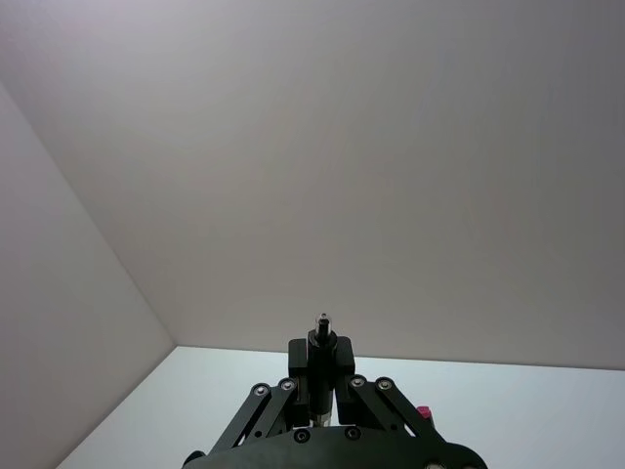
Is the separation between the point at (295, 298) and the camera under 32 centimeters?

No.

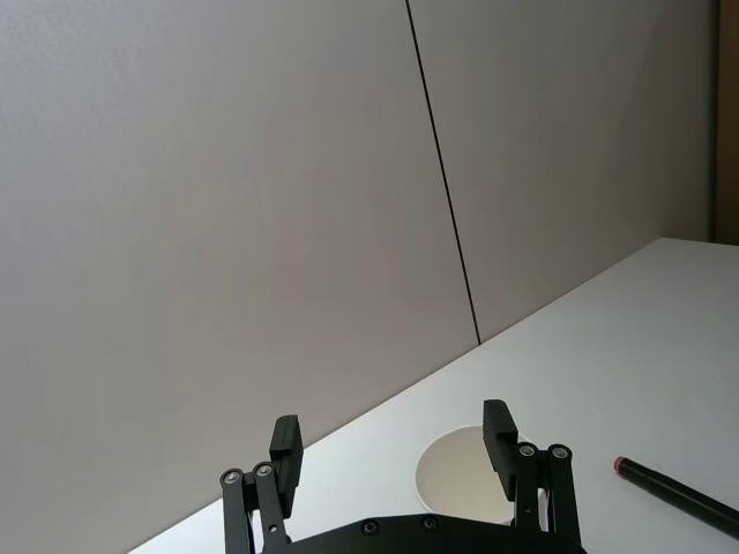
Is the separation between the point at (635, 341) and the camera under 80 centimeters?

Yes.

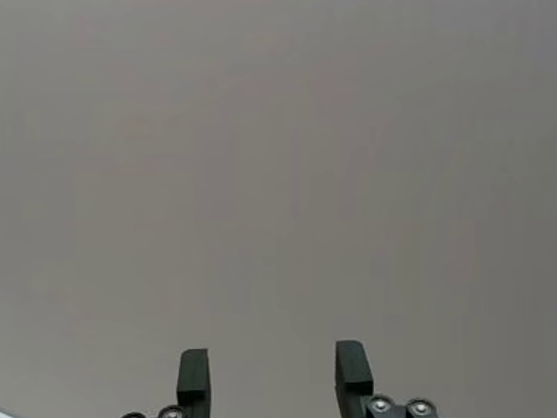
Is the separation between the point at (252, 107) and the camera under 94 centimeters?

Yes.

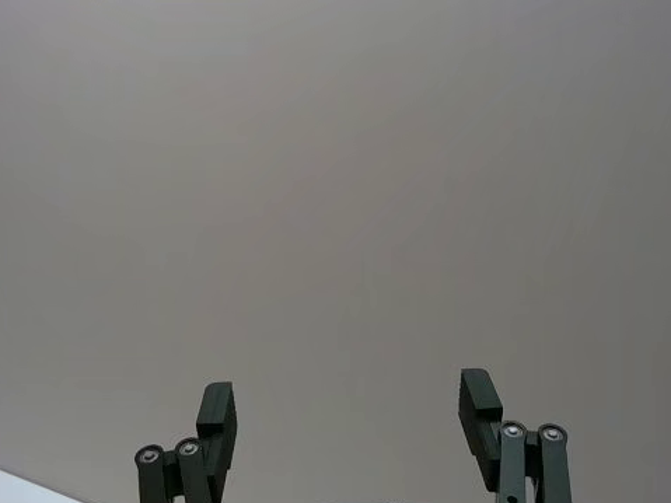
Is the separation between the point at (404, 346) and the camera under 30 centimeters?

No.

